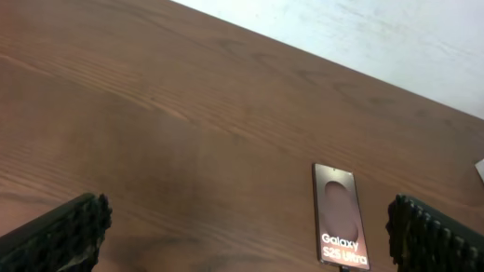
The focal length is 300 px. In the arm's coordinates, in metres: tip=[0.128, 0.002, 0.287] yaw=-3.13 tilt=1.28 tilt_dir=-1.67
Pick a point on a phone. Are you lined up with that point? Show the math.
Phone: pixel (338, 220)
Spot straight below the gripper: below the picture
Gap right in the picture ≈ 0.246 m
Gap up in the picture ≈ 0.163 m
Picture right, in the arm's axes = (cos(yaw), sin(yaw)) = (cos(-3.13), sin(-3.13)) = (-1.000, -0.012)
Picture up, in the arm's axes = (-sin(yaw), cos(yaw)) = (0.012, -1.000)
Move = gap right × picture right + gap up × picture up = 0.246 × (-1.000, -0.012) + 0.163 × (0.012, -1.000) = (-0.244, -0.166) m
Goal = tip + move = (0.128, 0.002) + (-0.244, -0.166) = (-0.116, -0.164) m
Length of the move = √((-0.244)² + (-0.166)²) = 0.295 m
Lined up (within 0.02 m)? 0.295 ≥ 0.02, so no
